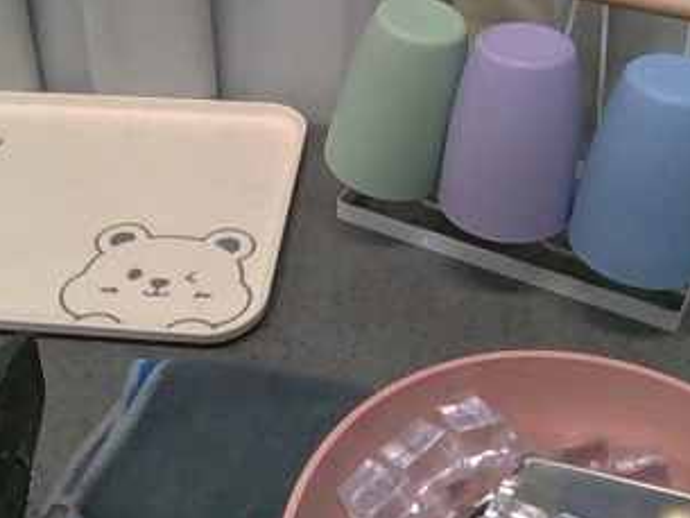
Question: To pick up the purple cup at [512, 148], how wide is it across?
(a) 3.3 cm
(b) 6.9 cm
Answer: (b) 6.9 cm

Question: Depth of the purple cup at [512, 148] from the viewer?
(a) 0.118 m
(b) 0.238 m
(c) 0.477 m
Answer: (c) 0.477 m

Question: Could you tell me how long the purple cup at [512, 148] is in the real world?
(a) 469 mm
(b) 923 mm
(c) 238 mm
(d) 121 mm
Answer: (d) 121 mm

